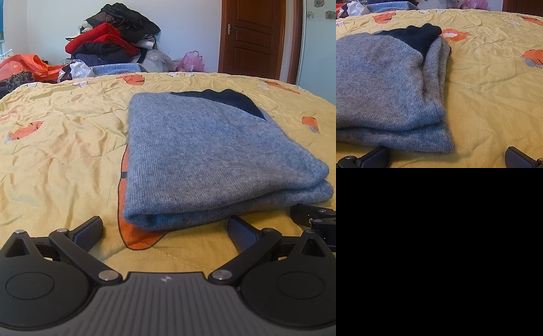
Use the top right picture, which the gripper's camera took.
Prompt: If you measured from the camera, would pixel <468, 130> or pixel <465, 81> be closer?
Response: Pixel <468, 130>, I think.

Prompt: Which one is deeper in the image, pixel <407, 12> or the bedspread at pixel <535, 89>?
Response: Pixel <407, 12>.

Prompt: Tell me how far into the scene pixel <432, 37> sits, measured from the camera. Use centimetres.
Response: I'd estimate 26.1 centimetres.

